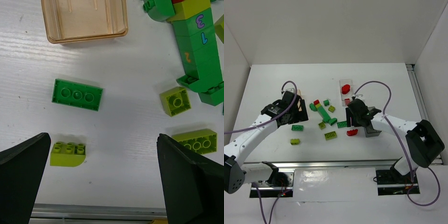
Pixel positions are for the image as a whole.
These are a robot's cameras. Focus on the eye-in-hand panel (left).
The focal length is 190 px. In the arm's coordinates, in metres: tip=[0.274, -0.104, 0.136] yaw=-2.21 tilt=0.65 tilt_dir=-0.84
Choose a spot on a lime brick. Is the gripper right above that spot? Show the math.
Lime brick: at (67, 153)
Spot straight below the gripper: (91, 109)
Gap right in the image ≈ -0.033 m
Gap up in the image ≈ -0.058 m
Image right, in the arm's axes = (cos(yaw), sin(yaw)) = (cos(-2.21), sin(-2.21)) = (-0.597, -0.803)
Image up, in the arm's axes = (-sin(yaw), cos(yaw)) = (0.803, -0.597)
Move = gap right × image right + gap up × image up = -0.033 × (-0.597, -0.803) + (-0.058) × (0.803, -0.597) = (-0.027, 0.061) m
Goal = tip + move = (0.274, -0.104) + (-0.027, 0.061) = (0.247, -0.043) m
Length of the move = √((-0.027)² + 0.061²) = 0.067 m
Lined up (within 0.02 m)? 0.067 ≥ 0.02, so no
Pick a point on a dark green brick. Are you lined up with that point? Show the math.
Dark green brick: at (76, 94)
Spot straight below the gripper: (91, 109)
Gap right in the image ≈ -0.019 m
Gap up in the image ≈ 0.019 m
Image right, in the arm's axes = (cos(yaw), sin(yaw)) = (cos(-2.21), sin(-2.21)) = (-0.597, -0.803)
Image up, in the arm's axes = (-sin(yaw), cos(yaw)) = (0.803, -0.597)
Move = gap right × image right + gap up × image up = -0.019 × (-0.597, -0.803) + 0.019 × (0.803, -0.597) = (0.027, 0.004) m
Goal = tip + move = (0.274, -0.104) + (0.027, 0.004) = (0.301, -0.100) m
Length of the move = √(0.027² + 0.004²) = 0.027 m
Lined up (within 0.02 m)? 0.027 ≥ 0.02, so no
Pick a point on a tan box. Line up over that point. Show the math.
Tan box: at (85, 33)
Spot straight below the gripper: (91, 109)
Gap right in the image ≈ -0.006 m
Gap up in the image ≈ 0.098 m
Image right, in the arm's axes = (cos(yaw), sin(yaw)) = (cos(-2.21), sin(-2.21)) = (-0.597, -0.803)
Image up, in the arm's axes = (-sin(yaw), cos(yaw)) = (0.803, -0.597)
Move = gap right × image right + gap up × image up = -0.006 × (-0.597, -0.803) + 0.098 × (0.803, -0.597) = (0.082, -0.054) m
Goal = tip + move = (0.274, -0.104) + (0.082, -0.054) = (0.356, -0.158) m
Length of the move = √(0.082² + (-0.054)²) = 0.098 m
Lined up already (within 0.02 m)? 0.098 ≥ 0.02, so no
